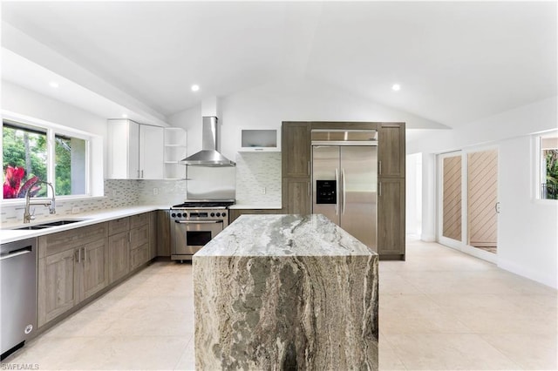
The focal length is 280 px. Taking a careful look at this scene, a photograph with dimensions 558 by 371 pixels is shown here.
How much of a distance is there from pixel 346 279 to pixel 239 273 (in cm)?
51

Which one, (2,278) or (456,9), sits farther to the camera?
(456,9)

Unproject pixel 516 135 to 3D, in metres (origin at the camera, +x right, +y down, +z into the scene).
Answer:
(3.14, -0.66, 3.65)

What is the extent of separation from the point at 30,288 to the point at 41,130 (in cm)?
199

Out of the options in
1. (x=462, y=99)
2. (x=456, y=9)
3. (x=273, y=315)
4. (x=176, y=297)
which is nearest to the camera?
(x=273, y=315)

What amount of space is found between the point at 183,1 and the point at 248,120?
254cm

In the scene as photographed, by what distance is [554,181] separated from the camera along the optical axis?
11.0ft

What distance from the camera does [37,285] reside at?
7.22 ft

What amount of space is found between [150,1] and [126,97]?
64.4 inches

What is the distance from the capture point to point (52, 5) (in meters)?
2.07

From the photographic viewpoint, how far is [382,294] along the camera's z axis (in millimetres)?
3104

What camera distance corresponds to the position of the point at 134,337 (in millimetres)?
2260

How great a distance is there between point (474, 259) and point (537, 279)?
108 centimetres

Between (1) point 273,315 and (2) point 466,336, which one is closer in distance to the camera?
(1) point 273,315

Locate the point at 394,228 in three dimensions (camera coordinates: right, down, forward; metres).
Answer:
(1.86, 0.70, 4.44)

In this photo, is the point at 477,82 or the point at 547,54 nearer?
the point at 547,54

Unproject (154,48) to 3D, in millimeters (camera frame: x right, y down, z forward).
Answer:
(-1321, -1460, 2930)

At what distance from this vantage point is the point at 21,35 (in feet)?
6.93

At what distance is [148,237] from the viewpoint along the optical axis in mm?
4062

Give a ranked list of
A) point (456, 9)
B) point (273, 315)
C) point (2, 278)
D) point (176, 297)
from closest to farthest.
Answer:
point (273, 315) → point (2, 278) → point (456, 9) → point (176, 297)

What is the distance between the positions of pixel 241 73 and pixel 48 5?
2.48 m

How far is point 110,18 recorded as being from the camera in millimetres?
2354

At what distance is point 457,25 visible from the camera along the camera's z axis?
252 cm
